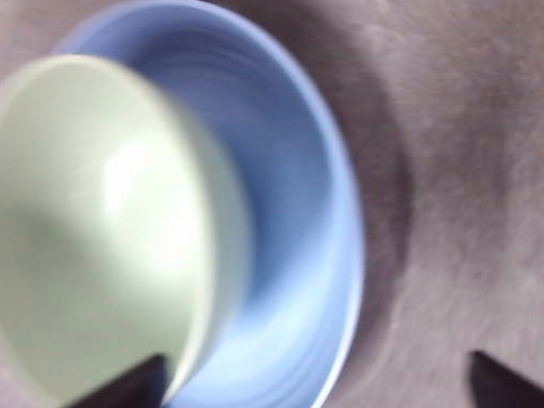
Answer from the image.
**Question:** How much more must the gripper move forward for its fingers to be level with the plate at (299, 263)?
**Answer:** 8.6 centimetres

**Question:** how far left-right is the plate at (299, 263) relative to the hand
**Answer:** left: 0.8 centimetres

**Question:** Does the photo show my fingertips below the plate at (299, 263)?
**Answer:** yes

